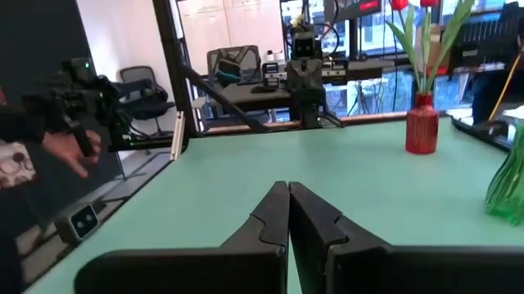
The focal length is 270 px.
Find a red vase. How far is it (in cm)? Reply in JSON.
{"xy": [422, 115], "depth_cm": 53.0}
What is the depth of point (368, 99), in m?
3.171
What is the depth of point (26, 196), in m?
1.996
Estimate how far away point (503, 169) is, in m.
0.346
